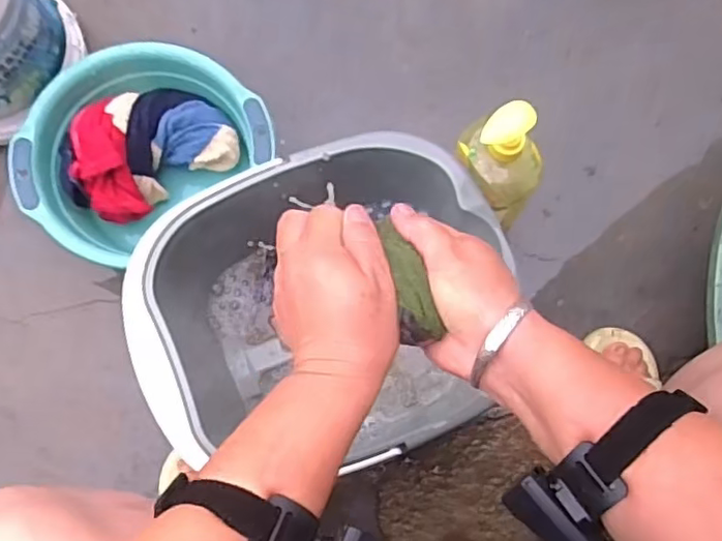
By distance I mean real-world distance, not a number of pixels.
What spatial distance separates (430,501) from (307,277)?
1.575 feet

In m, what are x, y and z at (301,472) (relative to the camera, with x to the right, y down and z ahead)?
(-0.030, 0.106, 0.331)

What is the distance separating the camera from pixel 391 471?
767 mm

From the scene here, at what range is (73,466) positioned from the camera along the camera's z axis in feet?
2.592

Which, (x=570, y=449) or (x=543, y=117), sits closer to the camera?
(x=570, y=449)

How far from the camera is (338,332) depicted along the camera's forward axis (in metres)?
0.370

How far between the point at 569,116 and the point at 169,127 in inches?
20.02

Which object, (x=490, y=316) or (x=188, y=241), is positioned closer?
(x=490, y=316)

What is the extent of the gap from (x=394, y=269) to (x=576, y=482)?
0.165 m

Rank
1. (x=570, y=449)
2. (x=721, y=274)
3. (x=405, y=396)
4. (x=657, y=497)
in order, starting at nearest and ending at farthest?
1. (x=657, y=497)
2. (x=570, y=449)
3. (x=721, y=274)
4. (x=405, y=396)

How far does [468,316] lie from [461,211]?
0.943 feet

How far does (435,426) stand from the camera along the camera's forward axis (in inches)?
23.61

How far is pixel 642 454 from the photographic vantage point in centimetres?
31.3

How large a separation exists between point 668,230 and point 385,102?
40.8 cm

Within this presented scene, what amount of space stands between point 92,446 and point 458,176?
0.544 meters

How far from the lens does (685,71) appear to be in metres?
0.835

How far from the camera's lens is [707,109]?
0.827 m

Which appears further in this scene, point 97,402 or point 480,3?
point 480,3

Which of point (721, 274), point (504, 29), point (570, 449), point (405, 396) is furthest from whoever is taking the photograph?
point (504, 29)

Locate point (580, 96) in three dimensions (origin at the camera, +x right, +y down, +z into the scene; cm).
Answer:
(29.8, -23.2, 84.1)

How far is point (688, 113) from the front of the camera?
82.5 centimetres

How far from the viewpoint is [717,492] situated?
0.288 meters

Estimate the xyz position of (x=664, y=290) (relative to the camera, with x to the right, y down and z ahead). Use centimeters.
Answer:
(38.6, 2.5, 76.8)
